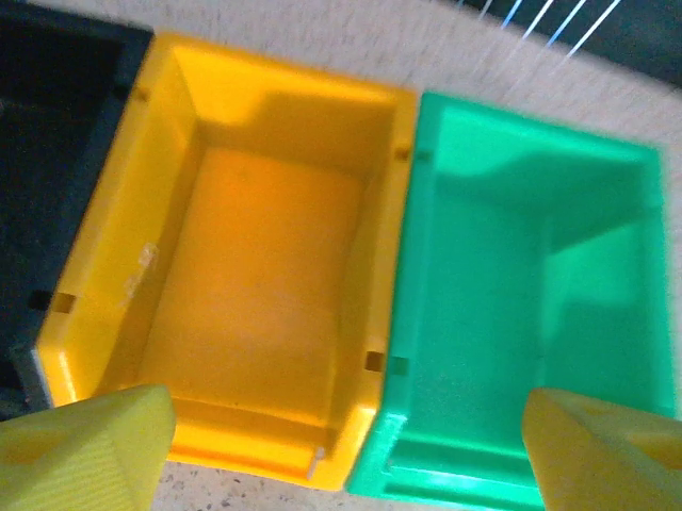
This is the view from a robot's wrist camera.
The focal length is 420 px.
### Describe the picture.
A gripper with yellowish fingers is above a row of open black, yellow and green bins on a pale speckled surface.

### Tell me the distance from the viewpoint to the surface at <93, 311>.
15.5 centimetres.

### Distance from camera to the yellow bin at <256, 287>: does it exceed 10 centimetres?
Yes.

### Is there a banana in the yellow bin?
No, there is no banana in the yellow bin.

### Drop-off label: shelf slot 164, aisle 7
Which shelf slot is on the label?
The label gives shelf slot 164.

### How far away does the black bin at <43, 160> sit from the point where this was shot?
23.8 centimetres.

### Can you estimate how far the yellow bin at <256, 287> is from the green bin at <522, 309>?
15.7 centimetres.

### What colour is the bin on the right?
The bin on the right is green.

